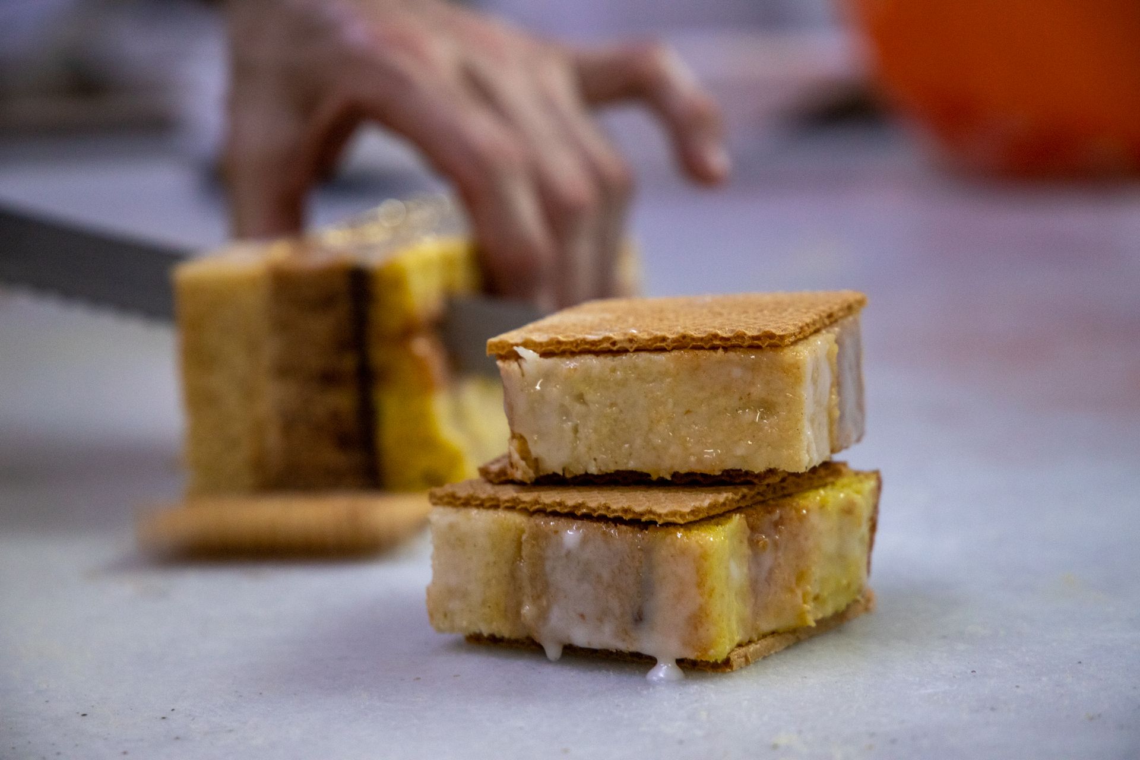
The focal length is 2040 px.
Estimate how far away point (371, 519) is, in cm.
46.3
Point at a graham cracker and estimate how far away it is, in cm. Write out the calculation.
Location: (634, 496)
Edge pixels: (432, 503), (849, 468)
Apparent size = √((849 - 432)² + (503 - 468)²) = 418 px
Real size ≈ 7.6 cm
Distance from the camera = focal length × real size / apparent size = 2040 × 7.6 / 418 = 37.1 cm
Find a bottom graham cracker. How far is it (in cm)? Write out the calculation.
Location: (733, 656)
Edge pixels: (473, 643), (873, 608)
Apparent size = √((873 - 473)² + (643 - 608)²) = 402 px
Real size ≈ 7.4 cm
Distance from the camera = focal length × real size / apparent size = 2040 × 7.4 / 402 = 37.6 cm
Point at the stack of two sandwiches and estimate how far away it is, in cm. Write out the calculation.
Location: (667, 483)
Edge pixels: (427, 596), (862, 391)
Apparent size = √((862 - 427)² + (596 - 391)²) = 481 px
Real size ≈ 8.8 cm
Distance from the camera = focal length × real size / apparent size = 2040 × 8.8 / 481 = 37.3 cm
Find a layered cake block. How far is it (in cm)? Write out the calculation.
Location: (654, 565)
Edge pixels: (434, 572), (869, 559)
Apparent size = √((869 - 434)² + (572 - 559)²) = 435 px
Real size ≈ 8.0 cm
Distance from the camera = focal length × real size / apparent size = 2040 × 8.0 / 435 = 37.5 cm
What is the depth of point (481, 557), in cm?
38.3
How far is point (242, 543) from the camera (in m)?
0.47
